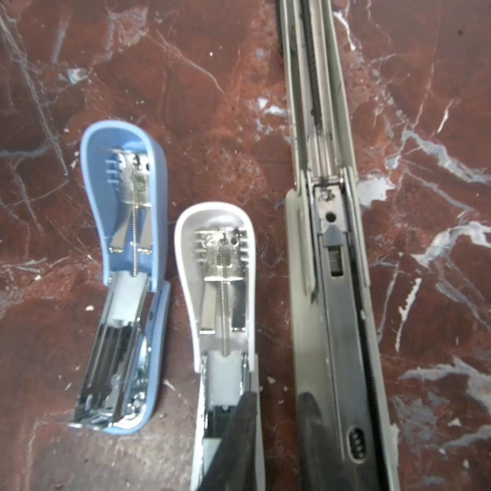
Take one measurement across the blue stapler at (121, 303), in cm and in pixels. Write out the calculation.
Actual size ≈ 11.1 cm
Opposite edges: (116, 434), (128, 123)
Apparent size = √((128 − 116)² + (434 − 123)²) = 311 px
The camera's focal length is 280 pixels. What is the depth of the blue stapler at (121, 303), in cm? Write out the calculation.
Distance = focal length × actual size / apparent size = 280 × 11.1 / 311 = 10.0 cm
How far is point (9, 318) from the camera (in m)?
0.129
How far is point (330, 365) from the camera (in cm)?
9.2
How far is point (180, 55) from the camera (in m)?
0.157
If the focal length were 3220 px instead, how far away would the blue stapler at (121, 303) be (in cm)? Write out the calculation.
Distance = focal length × actual size / apparent size = 3220 × 11.1 / 311 = 114.9 cm
